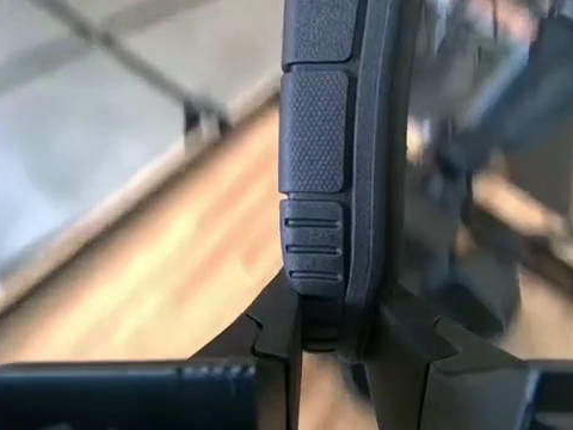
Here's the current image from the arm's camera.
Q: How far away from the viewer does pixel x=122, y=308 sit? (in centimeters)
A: I'd estimate 53.1 centimeters.
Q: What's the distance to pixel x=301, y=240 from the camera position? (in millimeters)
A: The camera is 83 millimeters from pixel x=301, y=240.
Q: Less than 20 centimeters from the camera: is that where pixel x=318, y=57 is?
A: Yes
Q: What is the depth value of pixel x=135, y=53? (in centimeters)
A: Maybe 207.7 centimeters.
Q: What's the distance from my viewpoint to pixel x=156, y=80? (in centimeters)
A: The camera is 201.3 centimeters from pixel x=156, y=80.
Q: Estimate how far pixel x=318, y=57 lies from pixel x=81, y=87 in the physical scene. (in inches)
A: Looks like 84.1 inches.
